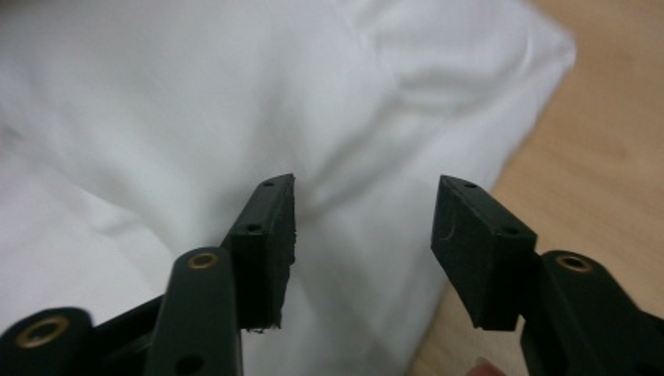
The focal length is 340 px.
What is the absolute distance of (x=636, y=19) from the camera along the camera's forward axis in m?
0.198

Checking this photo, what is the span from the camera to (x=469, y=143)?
0.556ft

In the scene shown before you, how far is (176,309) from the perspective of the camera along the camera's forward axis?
6.1 cm

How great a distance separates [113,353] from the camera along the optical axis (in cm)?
6.4

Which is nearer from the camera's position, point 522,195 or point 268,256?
point 268,256

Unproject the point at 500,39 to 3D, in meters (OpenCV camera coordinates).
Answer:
(0.092, -0.081, 0.185)

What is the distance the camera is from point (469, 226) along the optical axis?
0.272 ft

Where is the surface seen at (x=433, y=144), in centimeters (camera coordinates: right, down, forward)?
(5.1, -2.2, 17.2)

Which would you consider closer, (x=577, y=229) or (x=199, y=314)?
(x=199, y=314)

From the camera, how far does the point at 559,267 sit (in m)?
0.067

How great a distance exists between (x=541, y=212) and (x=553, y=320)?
97mm

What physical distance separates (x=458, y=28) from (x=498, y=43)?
0.023 meters

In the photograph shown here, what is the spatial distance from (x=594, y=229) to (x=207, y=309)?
0.153m

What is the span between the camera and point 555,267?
67mm

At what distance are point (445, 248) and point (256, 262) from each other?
5.4cm

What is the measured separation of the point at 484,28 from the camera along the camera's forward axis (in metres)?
0.187
